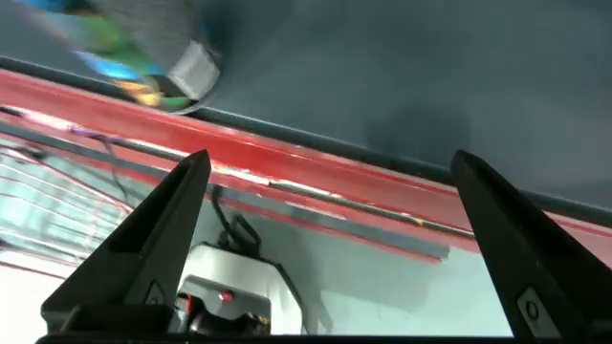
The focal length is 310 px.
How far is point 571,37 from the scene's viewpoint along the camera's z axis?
0.722 ft

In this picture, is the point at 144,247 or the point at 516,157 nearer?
the point at 144,247

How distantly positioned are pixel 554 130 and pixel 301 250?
1000 millimetres

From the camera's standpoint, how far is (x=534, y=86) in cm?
21.4

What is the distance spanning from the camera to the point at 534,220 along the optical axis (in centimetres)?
8.9

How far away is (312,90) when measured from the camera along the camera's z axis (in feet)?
0.715

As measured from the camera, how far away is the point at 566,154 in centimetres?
20.3

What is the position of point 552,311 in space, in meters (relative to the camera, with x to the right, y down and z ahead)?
(0.056, 0.031, 0.072)

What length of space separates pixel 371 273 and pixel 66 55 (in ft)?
3.469

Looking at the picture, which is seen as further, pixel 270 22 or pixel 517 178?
pixel 270 22

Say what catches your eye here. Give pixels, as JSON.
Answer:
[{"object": "wire grid", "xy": [57, 201]}]

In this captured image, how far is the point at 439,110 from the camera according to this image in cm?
21.2

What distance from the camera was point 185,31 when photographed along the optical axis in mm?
169

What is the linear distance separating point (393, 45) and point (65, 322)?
0.752 ft

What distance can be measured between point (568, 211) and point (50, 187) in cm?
160.0

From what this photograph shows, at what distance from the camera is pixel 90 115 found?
244 mm

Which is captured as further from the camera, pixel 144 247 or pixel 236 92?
pixel 236 92

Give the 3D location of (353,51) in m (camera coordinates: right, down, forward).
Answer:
(0.034, -0.086, 0.224)
